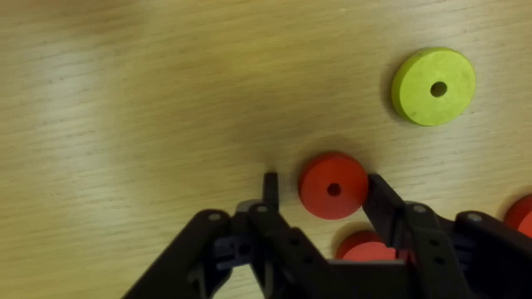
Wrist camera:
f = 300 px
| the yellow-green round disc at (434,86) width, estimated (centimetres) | 3.7 |
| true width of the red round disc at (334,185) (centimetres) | 3.5 |
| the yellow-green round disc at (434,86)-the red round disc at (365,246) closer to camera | yellow-green round disc |
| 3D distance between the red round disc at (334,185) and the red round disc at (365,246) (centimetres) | 4.4 |
